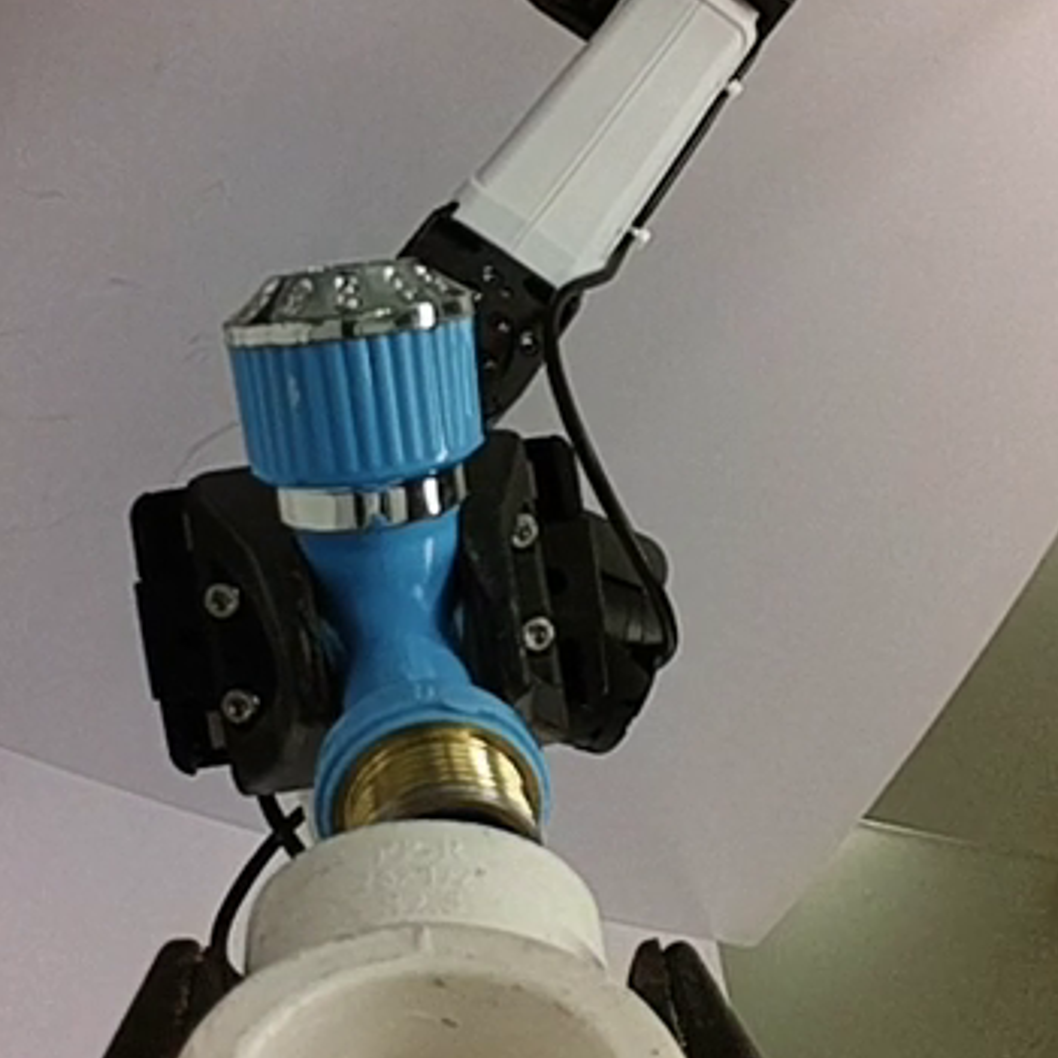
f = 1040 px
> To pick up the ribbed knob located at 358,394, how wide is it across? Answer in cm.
3.5 cm.
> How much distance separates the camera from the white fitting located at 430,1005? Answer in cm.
7.2 cm.
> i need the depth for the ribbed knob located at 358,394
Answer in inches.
5.6 in.
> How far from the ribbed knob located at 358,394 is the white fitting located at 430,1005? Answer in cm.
8.8 cm.
